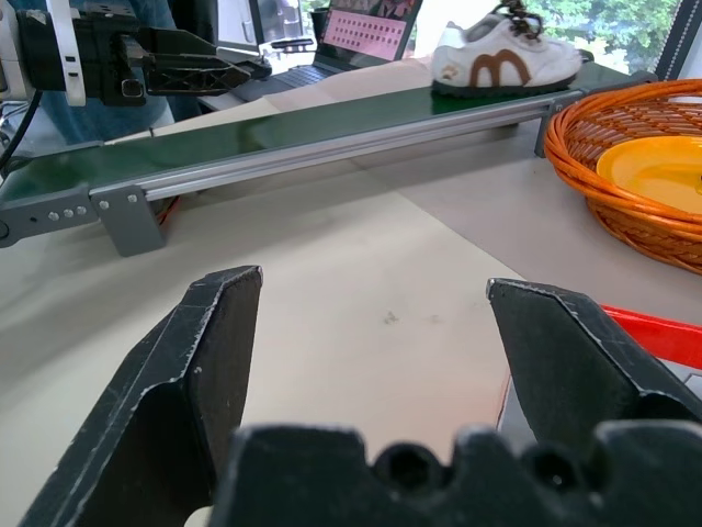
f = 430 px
The spot at pixel column 402, row 134 appears at a camera distance of 406 mm.
The direct distance between the spot at pixel column 623, row 369 and the spot at pixel column 398, row 257 works out to 307 mm.
The spot at pixel column 623, row 369 appears at a camera distance of 62 mm.
From the lens, the spot at pixel column 398, row 257 is about 369 mm away.
The camera's distance to the spot at pixel column 200, row 370 comes out to 62 mm.
